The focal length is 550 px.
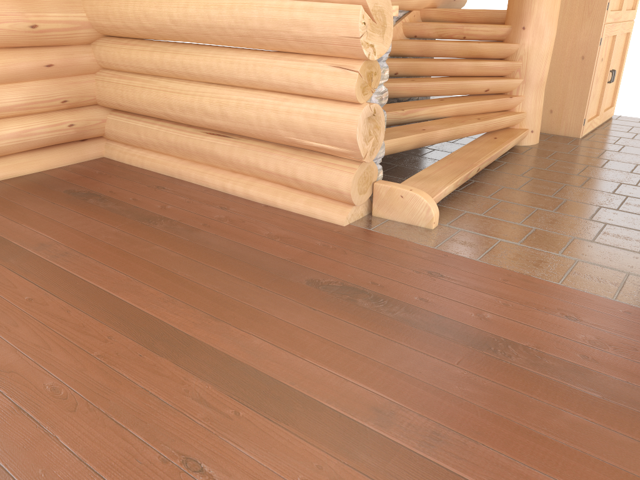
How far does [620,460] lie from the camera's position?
205cm

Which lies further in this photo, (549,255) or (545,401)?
(549,255)

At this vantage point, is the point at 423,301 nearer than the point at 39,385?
No

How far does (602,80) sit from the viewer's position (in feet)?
23.4

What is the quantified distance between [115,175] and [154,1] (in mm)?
1594

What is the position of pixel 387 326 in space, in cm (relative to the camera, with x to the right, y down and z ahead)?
(35, 45, 286)

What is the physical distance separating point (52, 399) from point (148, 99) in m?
3.41

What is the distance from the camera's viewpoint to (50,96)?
17.0 feet

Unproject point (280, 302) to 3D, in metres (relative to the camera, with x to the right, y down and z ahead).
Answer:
(-0.22, 0.35, 3.07)

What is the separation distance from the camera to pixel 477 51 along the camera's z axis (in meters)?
6.17

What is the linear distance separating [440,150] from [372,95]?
2.33 meters

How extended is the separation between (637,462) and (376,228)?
2.36 m

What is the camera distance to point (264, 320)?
290 centimetres

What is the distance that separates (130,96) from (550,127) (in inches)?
199

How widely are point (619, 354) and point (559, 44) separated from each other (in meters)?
5.14

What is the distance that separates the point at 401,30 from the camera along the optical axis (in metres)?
6.43

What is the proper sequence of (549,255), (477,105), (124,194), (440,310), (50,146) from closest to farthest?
1. (440,310)
2. (549,255)
3. (124,194)
4. (50,146)
5. (477,105)

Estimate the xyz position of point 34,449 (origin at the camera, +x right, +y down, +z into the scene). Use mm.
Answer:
(-1061, 780, 2060)

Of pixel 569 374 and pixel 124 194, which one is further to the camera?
pixel 124 194

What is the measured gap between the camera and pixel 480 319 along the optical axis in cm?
294

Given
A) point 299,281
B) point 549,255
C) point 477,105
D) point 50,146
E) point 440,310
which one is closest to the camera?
point 440,310

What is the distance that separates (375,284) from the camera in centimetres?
329

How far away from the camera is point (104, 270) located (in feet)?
11.2
